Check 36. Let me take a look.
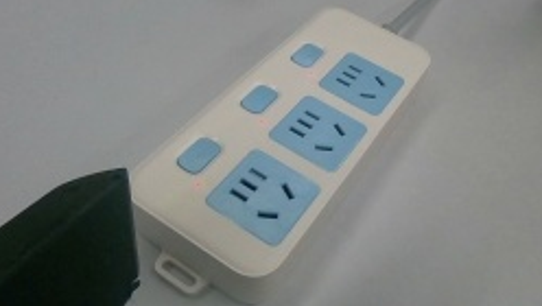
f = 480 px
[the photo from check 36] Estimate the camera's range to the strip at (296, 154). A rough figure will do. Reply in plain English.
21 centimeters, roughly.
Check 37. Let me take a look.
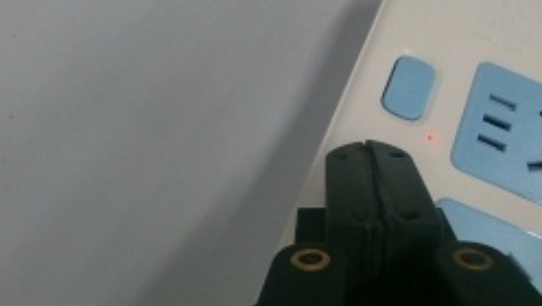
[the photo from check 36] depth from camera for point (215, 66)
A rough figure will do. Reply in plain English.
Close to 28 centimeters.
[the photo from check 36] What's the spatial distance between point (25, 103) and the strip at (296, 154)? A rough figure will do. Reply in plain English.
Approximately 14 centimeters.
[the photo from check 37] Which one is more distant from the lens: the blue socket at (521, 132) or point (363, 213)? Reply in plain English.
I'd go with the blue socket at (521, 132).
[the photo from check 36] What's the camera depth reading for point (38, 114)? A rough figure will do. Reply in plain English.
It's about 25 centimeters away.
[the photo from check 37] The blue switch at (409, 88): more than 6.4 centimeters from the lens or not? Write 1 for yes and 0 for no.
1
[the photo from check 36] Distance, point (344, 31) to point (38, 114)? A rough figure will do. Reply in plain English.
The distance is about 16 centimeters.
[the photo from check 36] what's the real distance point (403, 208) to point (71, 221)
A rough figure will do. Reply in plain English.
It's about 18 centimeters.
